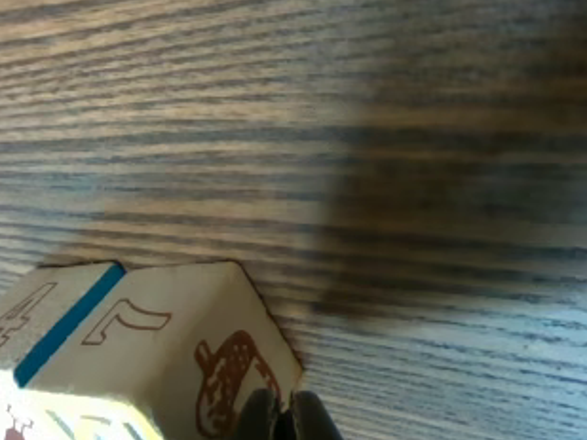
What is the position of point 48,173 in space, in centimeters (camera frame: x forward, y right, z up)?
(11.3, -4.5, 0.9)

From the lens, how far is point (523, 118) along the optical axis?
6.8 centimetres

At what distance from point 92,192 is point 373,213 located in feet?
0.177

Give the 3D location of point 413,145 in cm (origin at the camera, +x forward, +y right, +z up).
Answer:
(7.6, 1.5, 0.9)

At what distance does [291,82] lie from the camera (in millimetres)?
78

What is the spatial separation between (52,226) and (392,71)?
82mm

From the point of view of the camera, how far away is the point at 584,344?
0.275ft

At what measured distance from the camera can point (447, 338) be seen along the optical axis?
94mm

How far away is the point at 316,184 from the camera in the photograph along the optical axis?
8.7 cm

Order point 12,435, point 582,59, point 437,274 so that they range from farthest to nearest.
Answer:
point 12,435, point 437,274, point 582,59

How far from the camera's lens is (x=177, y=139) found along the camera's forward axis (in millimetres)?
93

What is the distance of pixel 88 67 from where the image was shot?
0.092 m

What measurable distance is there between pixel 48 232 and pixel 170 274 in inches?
1.29

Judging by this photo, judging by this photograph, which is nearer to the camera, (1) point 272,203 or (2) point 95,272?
(1) point 272,203

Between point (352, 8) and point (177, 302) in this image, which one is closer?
point (352, 8)

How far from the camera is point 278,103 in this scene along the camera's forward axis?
0.081 metres

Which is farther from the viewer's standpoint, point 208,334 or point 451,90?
point 208,334

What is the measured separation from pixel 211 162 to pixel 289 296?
2.7 centimetres

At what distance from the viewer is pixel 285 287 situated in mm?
103

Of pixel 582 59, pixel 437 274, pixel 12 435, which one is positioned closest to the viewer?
pixel 582 59

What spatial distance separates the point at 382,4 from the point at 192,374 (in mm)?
59

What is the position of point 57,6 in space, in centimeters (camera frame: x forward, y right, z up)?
(8.7, -3.4, 3.1)

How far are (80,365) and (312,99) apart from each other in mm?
56
